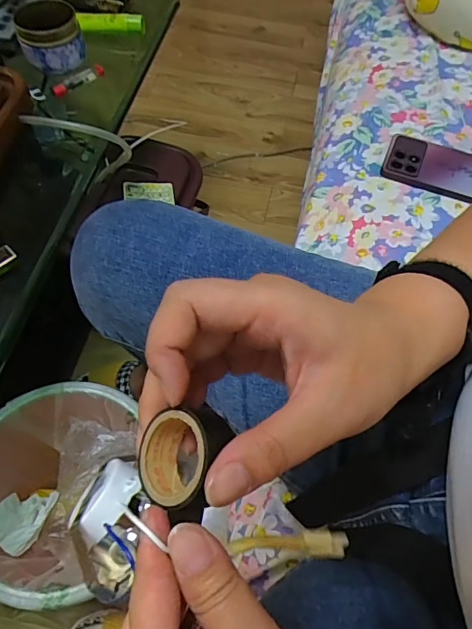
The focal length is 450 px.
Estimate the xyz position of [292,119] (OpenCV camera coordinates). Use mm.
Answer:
(160, -554, 1284)

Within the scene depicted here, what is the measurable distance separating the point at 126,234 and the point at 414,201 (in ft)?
1.286

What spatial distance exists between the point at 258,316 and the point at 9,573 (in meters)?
0.528

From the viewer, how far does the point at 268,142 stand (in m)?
1.231

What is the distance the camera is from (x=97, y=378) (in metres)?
0.875

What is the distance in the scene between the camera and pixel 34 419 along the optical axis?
2.008 feet

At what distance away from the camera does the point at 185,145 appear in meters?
1.213

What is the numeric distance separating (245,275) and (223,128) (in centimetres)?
97.1

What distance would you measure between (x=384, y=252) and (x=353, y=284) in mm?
172

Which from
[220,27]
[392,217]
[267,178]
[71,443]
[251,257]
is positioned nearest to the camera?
[251,257]

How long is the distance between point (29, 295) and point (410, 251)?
23.51 inches

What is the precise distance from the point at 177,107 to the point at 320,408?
1.294 metres

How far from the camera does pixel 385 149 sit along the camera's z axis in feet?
2.099

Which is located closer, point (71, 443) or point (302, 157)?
point (71, 443)

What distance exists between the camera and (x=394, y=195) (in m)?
0.609

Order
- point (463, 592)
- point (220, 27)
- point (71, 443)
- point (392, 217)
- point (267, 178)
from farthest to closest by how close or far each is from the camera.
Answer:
point (220, 27)
point (267, 178)
point (71, 443)
point (392, 217)
point (463, 592)

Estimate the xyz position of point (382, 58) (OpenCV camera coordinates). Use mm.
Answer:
(239, -418, 739)

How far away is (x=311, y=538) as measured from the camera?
0.217m

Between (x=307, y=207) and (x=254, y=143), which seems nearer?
(x=307, y=207)

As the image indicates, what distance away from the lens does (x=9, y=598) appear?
49.4cm

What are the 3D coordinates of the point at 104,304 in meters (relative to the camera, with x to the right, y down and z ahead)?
(-0.128, -0.010, 0.441)

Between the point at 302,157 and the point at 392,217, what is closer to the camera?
the point at 392,217

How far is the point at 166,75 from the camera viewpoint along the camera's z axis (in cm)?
137.7
